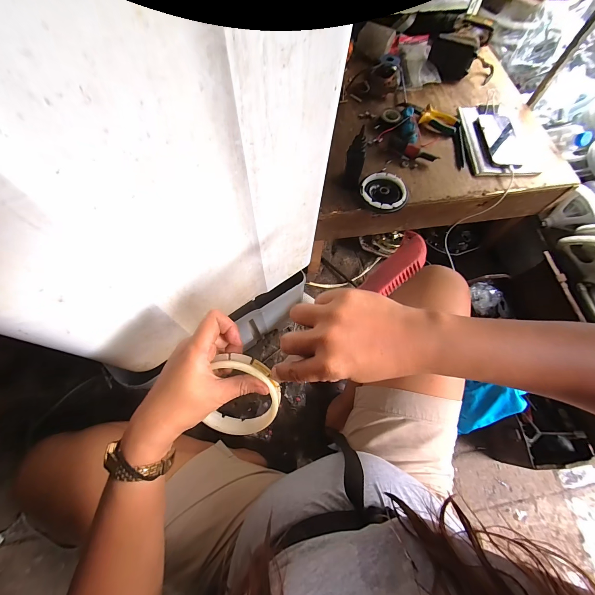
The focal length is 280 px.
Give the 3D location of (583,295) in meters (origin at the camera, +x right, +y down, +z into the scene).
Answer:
(0.662, -0.005, 0.650)

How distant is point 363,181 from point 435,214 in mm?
203

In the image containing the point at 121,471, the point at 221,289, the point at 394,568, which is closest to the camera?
the point at 394,568

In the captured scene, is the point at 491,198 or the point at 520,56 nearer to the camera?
the point at 491,198

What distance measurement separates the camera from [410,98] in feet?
2.452

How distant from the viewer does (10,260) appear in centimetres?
19.6

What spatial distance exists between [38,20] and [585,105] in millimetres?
1191

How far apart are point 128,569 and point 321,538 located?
0.561 ft

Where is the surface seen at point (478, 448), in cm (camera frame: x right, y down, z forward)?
(47.0, 39.2, 72.7)

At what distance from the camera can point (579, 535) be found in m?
0.674

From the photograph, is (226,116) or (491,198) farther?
(491,198)

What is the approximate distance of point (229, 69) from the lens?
194 mm

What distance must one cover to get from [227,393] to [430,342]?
0.190 meters

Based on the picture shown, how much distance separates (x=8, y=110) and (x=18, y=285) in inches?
5.05

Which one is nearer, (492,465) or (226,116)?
(226,116)

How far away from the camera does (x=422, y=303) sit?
18.20 inches

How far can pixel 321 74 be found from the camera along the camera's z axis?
0.792ft

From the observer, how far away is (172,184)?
0.243 meters

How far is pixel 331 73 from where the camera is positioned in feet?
0.808

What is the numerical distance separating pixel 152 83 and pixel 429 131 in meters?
0.730

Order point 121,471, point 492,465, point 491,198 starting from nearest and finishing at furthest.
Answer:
1. point 121,471
2. point 491,198
3. point 492,465

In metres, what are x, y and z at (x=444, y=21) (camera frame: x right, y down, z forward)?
(0.419, -0.790, 0.802)

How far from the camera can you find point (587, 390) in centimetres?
21.8
